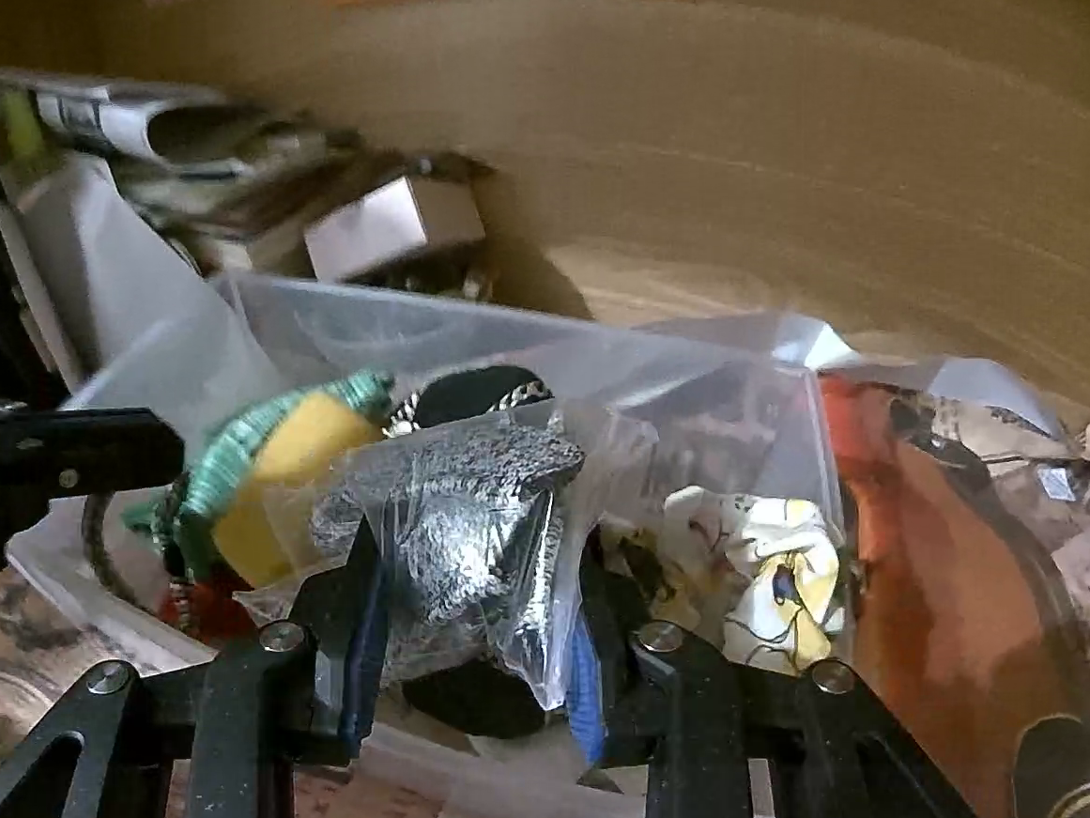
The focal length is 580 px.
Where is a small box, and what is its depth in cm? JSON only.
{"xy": [414, 216], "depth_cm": 26.7}
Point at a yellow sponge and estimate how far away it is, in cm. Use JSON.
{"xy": [320, 428], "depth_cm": 17.4}
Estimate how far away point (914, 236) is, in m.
0.218
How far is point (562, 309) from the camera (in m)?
0.342
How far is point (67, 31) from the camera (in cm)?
33.2
